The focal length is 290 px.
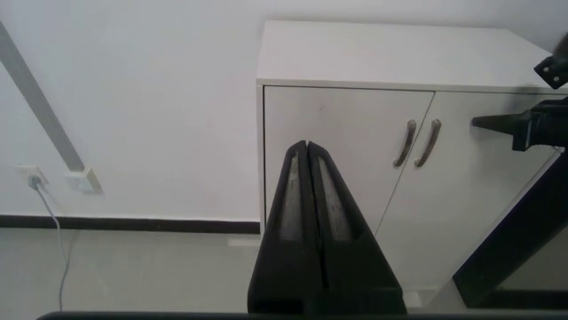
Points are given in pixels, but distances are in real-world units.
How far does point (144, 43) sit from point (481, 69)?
595mm

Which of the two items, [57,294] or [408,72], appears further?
[57,294]

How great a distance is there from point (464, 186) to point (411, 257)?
0.768 ft

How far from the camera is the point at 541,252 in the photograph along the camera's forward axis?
63.2 centimetres

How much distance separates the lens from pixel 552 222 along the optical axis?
0.584m

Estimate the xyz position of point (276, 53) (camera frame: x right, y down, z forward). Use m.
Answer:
(-0.009, -0.157, 0.415)

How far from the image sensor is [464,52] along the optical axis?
45.9 cm

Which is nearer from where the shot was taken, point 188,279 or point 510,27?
point 510,27

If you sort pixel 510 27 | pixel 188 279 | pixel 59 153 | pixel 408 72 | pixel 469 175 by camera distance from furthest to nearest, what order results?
pixel 188 279, pixel 59 153, pixel 510 27, pixel 469 175, pixel 408 72

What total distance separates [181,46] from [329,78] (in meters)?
0.371

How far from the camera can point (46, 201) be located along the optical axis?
0.902 metres

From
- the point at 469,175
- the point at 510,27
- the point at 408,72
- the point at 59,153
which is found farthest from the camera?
the point at 59,153

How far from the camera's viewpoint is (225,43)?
1.919 ft

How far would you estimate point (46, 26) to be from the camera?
0.565 meters

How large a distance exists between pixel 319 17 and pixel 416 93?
280 mm

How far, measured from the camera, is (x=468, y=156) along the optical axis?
1.483 ft

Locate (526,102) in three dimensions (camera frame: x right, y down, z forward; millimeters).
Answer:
(329, -83, 390)

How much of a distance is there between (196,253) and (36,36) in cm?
69.1

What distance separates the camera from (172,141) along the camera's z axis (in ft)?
2.450

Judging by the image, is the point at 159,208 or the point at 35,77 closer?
the point at 35,77

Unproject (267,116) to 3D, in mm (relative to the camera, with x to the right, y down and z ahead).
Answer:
(-20, -64, 393)

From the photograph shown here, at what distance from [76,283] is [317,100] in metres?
0.941

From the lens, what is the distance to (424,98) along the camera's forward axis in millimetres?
384
